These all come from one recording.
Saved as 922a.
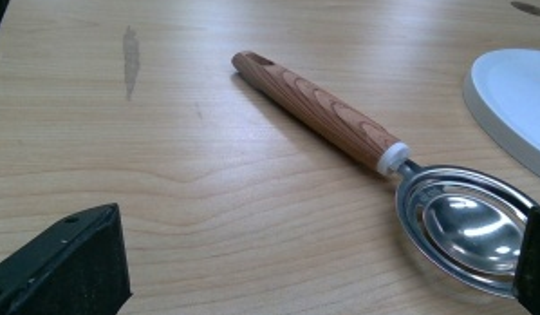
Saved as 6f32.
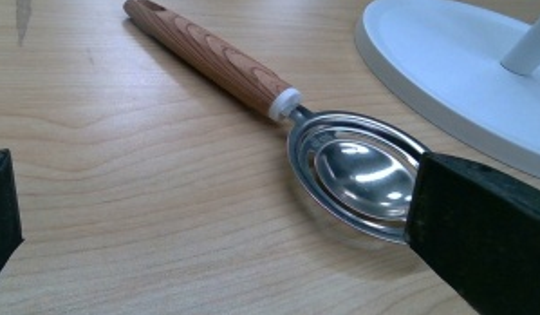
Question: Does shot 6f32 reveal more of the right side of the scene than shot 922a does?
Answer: yes

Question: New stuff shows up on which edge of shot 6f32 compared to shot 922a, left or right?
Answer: right

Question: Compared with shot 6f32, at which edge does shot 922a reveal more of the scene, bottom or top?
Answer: top

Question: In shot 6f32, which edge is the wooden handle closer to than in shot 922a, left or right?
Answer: left

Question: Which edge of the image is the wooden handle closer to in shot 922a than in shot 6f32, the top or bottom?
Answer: bottom

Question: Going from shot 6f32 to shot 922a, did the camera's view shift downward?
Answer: no

